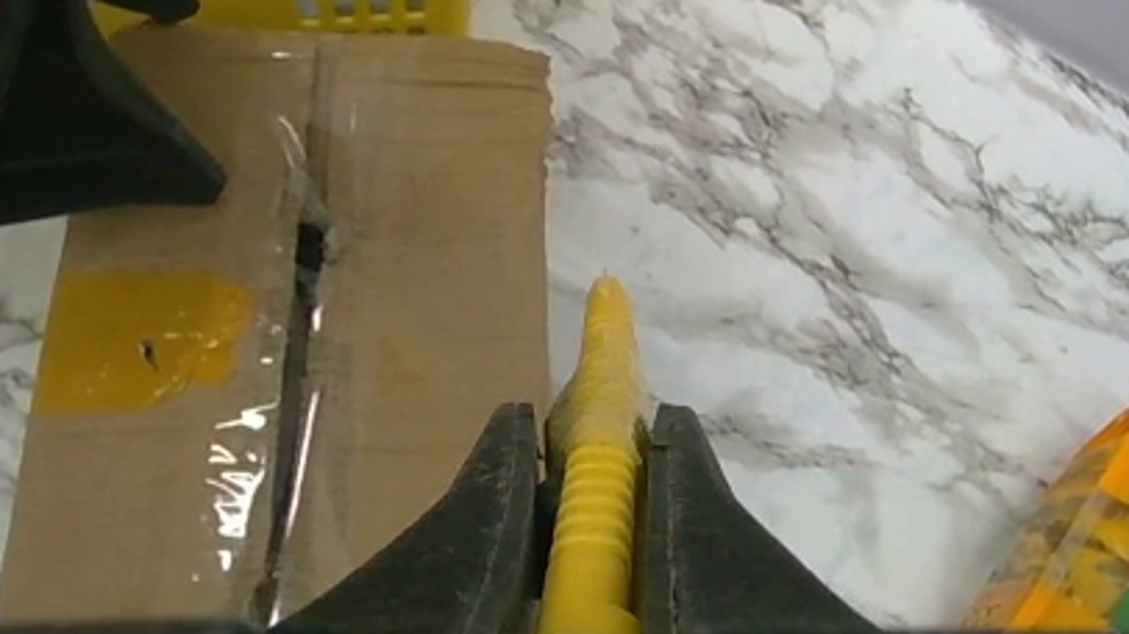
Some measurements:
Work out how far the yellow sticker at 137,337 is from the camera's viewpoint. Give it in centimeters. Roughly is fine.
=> 34 cm
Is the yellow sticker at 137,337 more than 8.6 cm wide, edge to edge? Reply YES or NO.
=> NO
